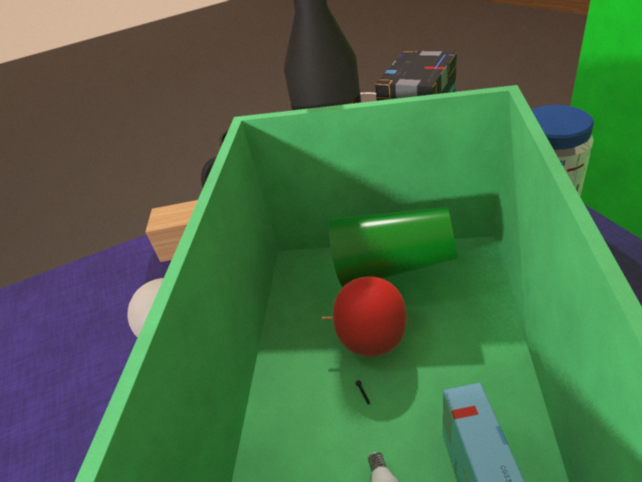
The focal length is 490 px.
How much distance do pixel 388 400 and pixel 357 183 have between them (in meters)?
0.214

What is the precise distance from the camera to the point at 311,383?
0.425 metres

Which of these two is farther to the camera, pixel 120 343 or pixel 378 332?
pixel 120 343

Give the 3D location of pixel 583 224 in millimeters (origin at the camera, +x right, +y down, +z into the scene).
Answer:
(153, -10, 283)

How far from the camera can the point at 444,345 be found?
43.4 cm

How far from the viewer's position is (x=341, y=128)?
45.8cm

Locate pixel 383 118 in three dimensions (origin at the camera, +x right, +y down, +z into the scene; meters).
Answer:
(0.057, -0.113, 0.448)

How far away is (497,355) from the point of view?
1.369 feet

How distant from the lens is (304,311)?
489 millimetres

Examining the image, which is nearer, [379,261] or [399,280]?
[379,261]

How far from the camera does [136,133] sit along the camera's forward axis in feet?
8.579

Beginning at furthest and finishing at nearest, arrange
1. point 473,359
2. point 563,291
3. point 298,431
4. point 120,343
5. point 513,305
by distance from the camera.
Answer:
point 120,343
point 513,305
point 473,359
point 298,431
point 563,291

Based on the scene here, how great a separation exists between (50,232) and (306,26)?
191.5 cm

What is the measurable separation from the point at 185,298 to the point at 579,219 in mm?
246

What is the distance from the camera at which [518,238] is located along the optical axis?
427mm

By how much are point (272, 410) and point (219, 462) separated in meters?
0.071

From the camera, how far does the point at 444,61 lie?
0.544m

